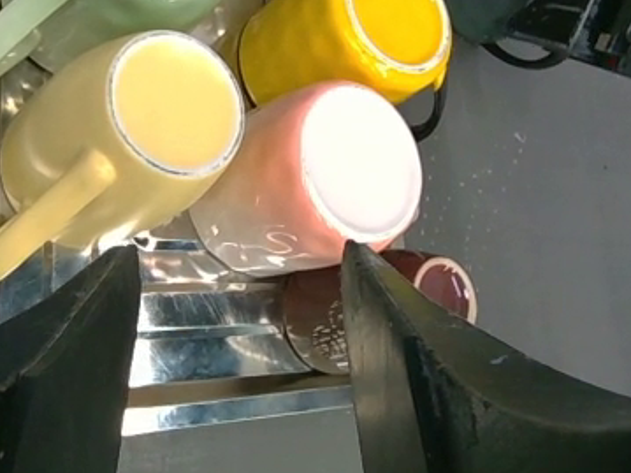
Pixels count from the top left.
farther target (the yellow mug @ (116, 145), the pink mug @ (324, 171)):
The pink mug.
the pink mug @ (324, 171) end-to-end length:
5 in.
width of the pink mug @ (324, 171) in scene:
3 in.
